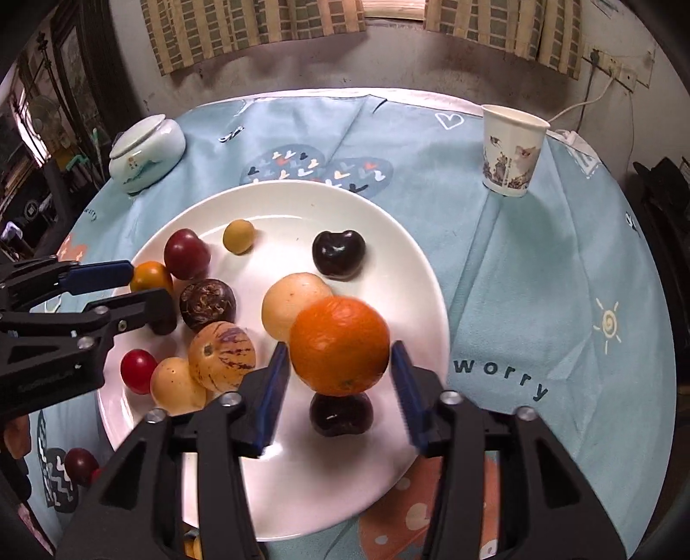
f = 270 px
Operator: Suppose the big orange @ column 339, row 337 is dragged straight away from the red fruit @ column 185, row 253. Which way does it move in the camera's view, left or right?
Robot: right
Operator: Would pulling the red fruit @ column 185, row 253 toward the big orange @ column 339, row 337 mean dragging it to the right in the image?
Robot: yes
